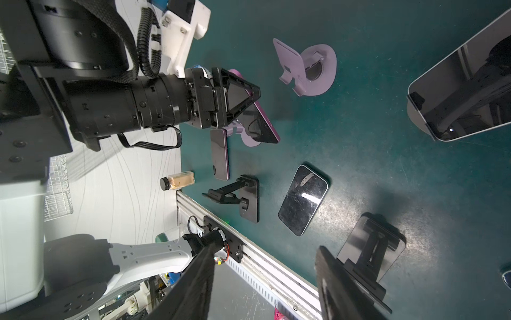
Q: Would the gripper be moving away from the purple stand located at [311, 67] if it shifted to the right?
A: no
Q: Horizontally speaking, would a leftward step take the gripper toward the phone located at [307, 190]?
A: no
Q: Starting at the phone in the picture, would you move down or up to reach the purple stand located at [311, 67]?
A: up
